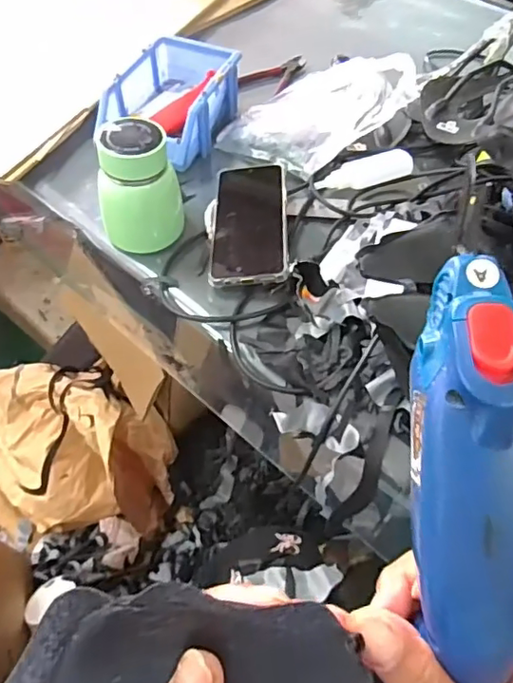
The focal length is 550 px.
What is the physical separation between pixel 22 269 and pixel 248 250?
106.4 cm

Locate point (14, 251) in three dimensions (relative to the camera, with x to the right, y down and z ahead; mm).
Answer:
(-631, -239, 1423)

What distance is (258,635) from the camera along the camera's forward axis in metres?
0.20

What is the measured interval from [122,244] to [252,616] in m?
0.44

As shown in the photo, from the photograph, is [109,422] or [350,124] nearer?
[350,124]

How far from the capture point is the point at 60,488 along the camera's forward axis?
1.13 metres

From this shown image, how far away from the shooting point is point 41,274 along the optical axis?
4.584 feet

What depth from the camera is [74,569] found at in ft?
3.70

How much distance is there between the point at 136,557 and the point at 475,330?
103.6cm

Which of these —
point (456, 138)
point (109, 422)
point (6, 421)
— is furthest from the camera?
point (6, 421)

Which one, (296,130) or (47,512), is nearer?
(296,130)

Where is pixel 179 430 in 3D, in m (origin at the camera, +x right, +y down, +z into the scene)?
(-0.146, 0.163, 1.070)

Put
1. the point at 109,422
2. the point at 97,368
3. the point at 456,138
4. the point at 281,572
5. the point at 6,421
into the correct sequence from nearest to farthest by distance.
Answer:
the point at 281,572
the point at 456,138
the point at 109,422
the point at 97,368
the point at 6,421

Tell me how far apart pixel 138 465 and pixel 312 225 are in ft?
2.13

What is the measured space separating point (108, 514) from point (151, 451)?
21.2 centimetres

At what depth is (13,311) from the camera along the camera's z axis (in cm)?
141.9

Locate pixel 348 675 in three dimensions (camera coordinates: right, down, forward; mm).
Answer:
(30, 108, 197)

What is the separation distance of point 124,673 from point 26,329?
130.5 cm

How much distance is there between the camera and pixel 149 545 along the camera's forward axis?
1.09 meters

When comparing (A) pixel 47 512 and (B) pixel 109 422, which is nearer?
(B) pixel 109 422

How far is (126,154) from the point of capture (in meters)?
0.49

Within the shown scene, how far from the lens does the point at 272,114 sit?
2.056ft

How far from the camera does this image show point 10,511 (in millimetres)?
1260
